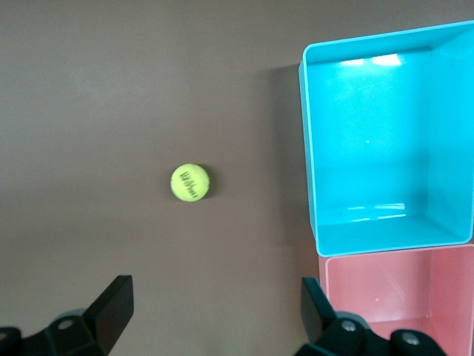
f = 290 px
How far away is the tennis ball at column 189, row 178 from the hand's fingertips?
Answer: 33.9 cm.
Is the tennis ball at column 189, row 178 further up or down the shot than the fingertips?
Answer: Up.
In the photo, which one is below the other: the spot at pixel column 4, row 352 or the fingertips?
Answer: The spot at pixel column 4, row 352.
